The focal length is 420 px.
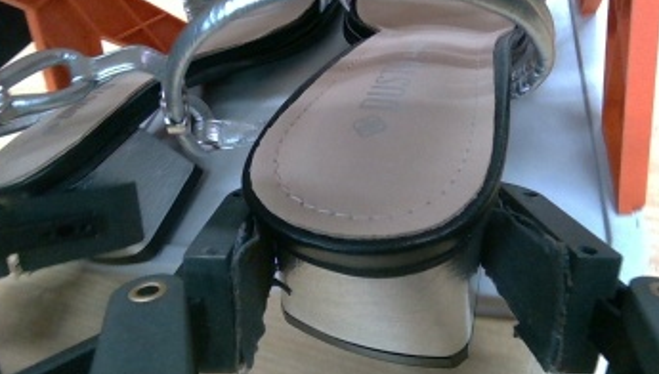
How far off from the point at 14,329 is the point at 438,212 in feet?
0.683

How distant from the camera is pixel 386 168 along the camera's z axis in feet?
0.264

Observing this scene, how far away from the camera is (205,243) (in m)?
0.070

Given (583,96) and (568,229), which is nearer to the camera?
(568,229)

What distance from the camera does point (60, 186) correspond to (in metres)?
0.140

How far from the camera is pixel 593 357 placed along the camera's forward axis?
6.8cm

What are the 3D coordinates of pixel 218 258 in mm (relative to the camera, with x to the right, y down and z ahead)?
(-17, 11, 65)

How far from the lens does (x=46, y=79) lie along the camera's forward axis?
200mm

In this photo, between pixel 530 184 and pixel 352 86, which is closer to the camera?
pixel 352 86

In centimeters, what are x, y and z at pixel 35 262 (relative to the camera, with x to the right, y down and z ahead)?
(-8.9, 2.3, 12.8)

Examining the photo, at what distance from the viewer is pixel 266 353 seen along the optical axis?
0.467 ft

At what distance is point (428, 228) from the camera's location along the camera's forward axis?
0.069 meters

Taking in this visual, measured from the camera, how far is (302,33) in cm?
23.2

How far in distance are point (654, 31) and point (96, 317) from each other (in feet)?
0.722

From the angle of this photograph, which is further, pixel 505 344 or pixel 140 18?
pixel 140 18

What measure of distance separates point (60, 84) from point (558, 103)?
0.222 metres

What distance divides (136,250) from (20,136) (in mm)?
59

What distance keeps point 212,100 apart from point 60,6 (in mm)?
81

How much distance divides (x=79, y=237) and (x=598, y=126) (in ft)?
0.592

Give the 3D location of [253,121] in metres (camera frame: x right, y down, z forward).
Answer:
(-0.039, -0.034, 0.218)

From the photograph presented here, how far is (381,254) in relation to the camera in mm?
68

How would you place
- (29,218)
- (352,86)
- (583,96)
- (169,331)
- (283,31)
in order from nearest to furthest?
1. (169,331)
2. (352,86)
3. (29,218)
4. (583,96)
5. (283,31)

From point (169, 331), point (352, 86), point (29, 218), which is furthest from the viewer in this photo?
point (29, 218)
